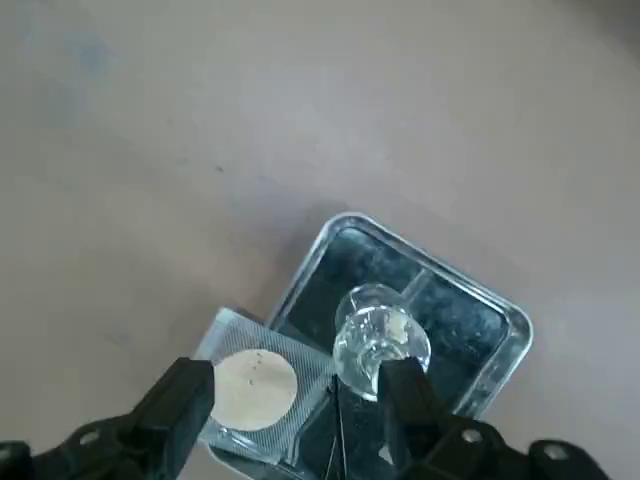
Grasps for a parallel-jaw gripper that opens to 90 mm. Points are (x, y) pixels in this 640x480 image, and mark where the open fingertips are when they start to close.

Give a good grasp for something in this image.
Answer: [[492, 332], [539, 344]]

